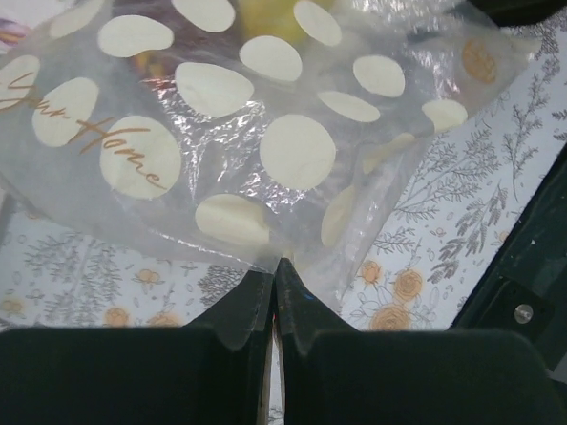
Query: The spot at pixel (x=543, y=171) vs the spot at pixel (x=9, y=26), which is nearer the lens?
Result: The spot at pixel (x=9, y=26).
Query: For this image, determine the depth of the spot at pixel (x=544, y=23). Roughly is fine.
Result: Around 33 cm.
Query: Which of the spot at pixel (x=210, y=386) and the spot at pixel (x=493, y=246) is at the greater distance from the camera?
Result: The spot at pixel (x=493, y=246).
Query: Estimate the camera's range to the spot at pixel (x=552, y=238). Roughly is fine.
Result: Around 36 cm.
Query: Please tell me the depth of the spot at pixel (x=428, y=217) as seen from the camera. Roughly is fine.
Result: Around 34 cm.
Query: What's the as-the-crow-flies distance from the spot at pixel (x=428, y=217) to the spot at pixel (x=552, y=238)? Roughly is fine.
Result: Around 13 cm.
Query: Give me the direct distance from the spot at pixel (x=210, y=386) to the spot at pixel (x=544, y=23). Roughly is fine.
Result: Around 42 cm.
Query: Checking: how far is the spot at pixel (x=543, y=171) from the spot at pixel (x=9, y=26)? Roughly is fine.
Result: Around 45 cm.
